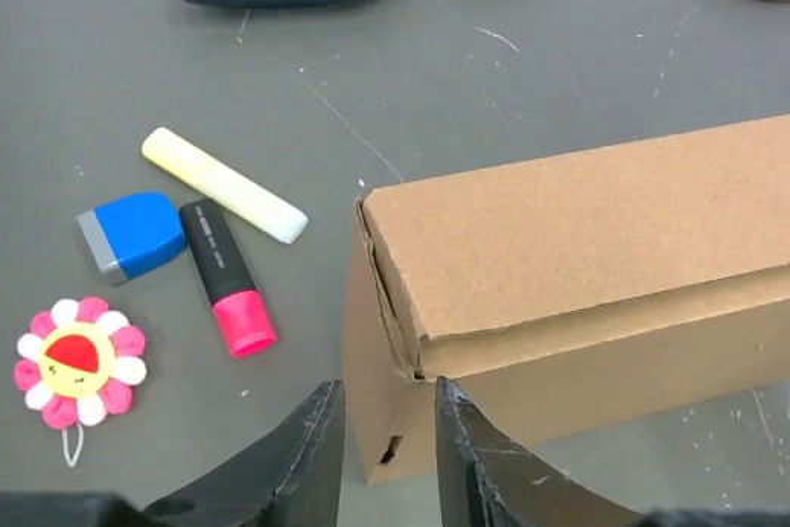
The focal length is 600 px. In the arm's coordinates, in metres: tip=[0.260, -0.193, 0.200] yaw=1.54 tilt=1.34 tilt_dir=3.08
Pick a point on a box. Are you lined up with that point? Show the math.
Box: pixel (608, 285)
Spot straight below the gripper: (350, 510)
Error right in the image ≈ 0.062 m
Error up in the image ≈ 0.034 m
Image right, in the arm's axes = (cos(yaw), sin(yaw)) = (cos(1.54), sin(1.54)) = (0.031, 1.000)
Image up, in the arm's axes = (-sin(yaw), cos(yaw)) = (-1.000, 0.031)
Move = error right × image right + error up × image up = 0.062 × (0.031, 1.000) + 0.034 × (-1.000, 0.031) = (-0.032, 0.063) m
Target = tip + move = (0.260, -0.193) + (-0.032, 0.063) = (0.228, -0.130) m
Length of the move = √((-0.032)² + 0.063²) = 0.071 m
Lined up (within 0.02 m)? 0.071 ≥ 0.02, so no
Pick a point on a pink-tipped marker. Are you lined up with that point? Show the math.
Pink-tipped marker: pixel (239, 308)
Spot straight below the gripper: (350, 510)
Error right in the image ≈ -0.067 m
Error up in the image ≈ 0.105 m
Image right, in the arm's axes = (cos(yaw), sin(yaw)) = (cos(1.54), sin(1.54)) = (0.031, 1.000)
Image up, in the arm's axes = (-sin(yaw), cos(yaw)) = (-1.000, 0.031)
Move = error right × image right + error up × image up = -0.067 × (0.031, 1.000) + 0.105 × (-1.000, 0.031) = (-0.107, -0.064) m
Target = tip + move = (0.260, -0.193) + (-0.107, -0.064) = (0.153, -0.257) m
Length of the move = √((-0.107)² + (-0.064)²) = 0.125 m
Lined up (within 0.02 m)? 0.125 ≥ 0.02, so no
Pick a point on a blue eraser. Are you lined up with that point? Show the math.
Blue eraser: pixel (134, 233)
Spot straight below the gripper: (350, 510)
Error right in the image ≈ -0.132 m
Error up in the image ≈ 0.147 m
Image right, in the arm's axes = (cos(yaw), sin(yaw)) = (cos(1.54), sin(1.54)) = (0.031, 1.000)
Image up, in the arm's axes = (-sin(yaw), cos(yaw)) = (-1.000, 0.031)
Move = error right × image right + error up × image up = -0.132 × (0.031, 1.000) + 0.147 × (-1.000, 0.031) = (-0.151, -0.127) m
Target = tip + move = (0.260, -0.193) + (-0.151, -0.127) = (0.109, -0.320) m
Length of the move = √((-0.151)² + (-0.127)²) = 0.197 m
Lined up (within 0.02 m)? 0.197 ≥ 0.02, so no
